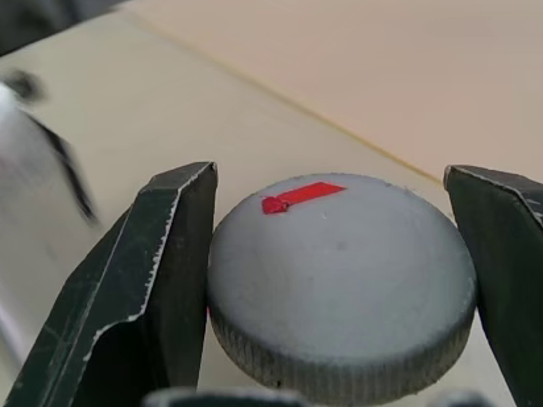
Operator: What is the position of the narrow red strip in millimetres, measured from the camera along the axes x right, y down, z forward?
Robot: (-3, 14, 98)
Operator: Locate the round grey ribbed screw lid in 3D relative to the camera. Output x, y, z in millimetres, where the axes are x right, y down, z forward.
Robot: (8, 23, 81)
